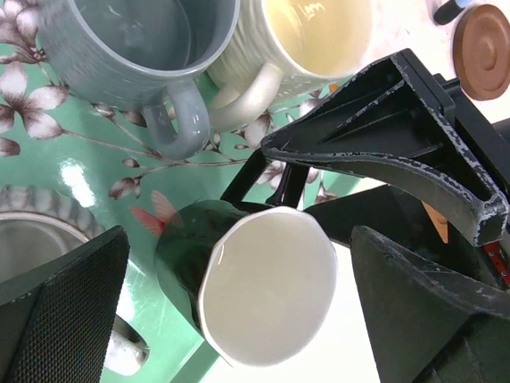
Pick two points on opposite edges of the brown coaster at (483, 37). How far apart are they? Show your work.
True size ≈ 10.7 cm
Edge pixels: (484, 4), (484, 99)
Apparent size = 99 − 4 = 95 px
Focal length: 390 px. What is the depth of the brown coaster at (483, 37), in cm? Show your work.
Depth = focal length × true size / apparent size = 390 × 10.7 / 95 = 43.9 cm
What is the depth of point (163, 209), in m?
0.280
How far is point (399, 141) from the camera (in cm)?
16.5
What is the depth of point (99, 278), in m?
0.119
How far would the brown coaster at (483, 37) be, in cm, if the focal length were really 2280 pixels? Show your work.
Depth = focal length × true size / apparent size = 2280 × 10.7 / 95 = 256.8 cm
